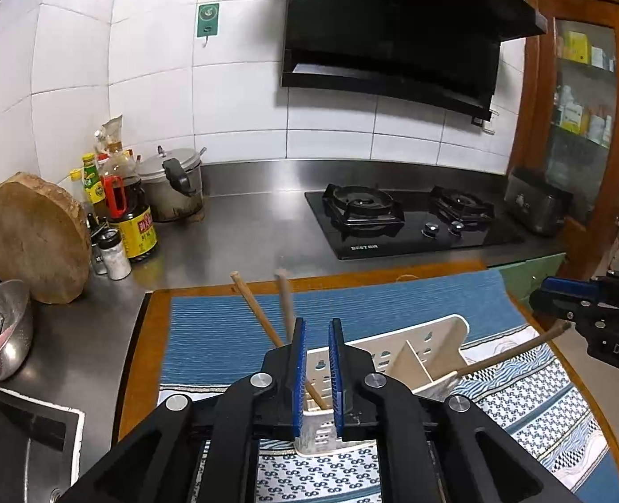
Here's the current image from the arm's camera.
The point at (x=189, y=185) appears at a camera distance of 60.8 cm.
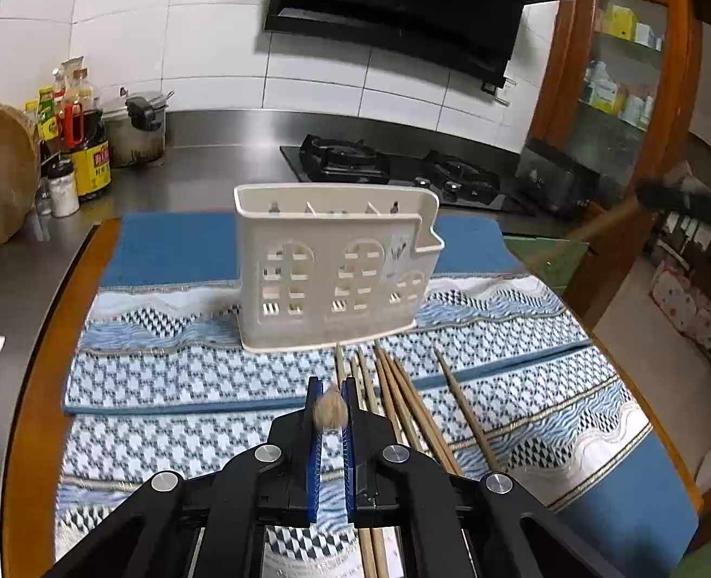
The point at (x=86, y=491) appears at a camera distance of 15.4 cm.
